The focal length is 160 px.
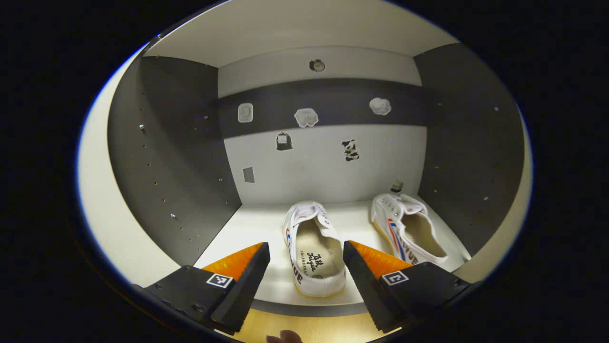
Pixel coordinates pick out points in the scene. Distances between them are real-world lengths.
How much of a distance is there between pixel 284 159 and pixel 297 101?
14.7cm

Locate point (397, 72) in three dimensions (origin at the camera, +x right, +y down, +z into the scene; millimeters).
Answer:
(211, -256, 222)

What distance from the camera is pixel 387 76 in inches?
9.14

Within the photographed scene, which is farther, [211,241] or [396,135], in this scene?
[396,135]

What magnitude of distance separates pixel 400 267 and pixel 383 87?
0.348 meters

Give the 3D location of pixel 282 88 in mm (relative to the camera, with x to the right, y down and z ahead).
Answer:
(-44, -195, 268)

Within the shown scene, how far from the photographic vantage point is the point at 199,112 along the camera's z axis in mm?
231

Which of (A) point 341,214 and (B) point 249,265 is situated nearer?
(B) point 249,265

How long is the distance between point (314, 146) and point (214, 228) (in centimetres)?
29.7

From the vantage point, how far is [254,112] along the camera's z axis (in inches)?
11.52

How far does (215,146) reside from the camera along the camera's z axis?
297mm

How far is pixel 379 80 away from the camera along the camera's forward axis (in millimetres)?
240

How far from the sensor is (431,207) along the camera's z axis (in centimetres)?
25.6

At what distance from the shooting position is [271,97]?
27.8 centimetres

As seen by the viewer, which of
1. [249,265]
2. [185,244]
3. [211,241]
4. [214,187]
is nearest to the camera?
[249,265]

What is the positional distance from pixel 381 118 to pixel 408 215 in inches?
8.94

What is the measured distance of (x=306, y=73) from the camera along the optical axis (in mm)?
250

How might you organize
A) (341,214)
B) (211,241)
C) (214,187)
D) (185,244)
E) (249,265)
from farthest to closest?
(341,214), (214,187), (211,241), (185,244), (249,265)

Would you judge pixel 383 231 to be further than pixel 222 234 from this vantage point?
No

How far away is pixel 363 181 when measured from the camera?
34.5 cm

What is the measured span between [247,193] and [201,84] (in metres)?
0.330

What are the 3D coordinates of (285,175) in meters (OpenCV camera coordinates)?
(-0.043, 0.008, 0.352)

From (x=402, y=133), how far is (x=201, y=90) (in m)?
0.456
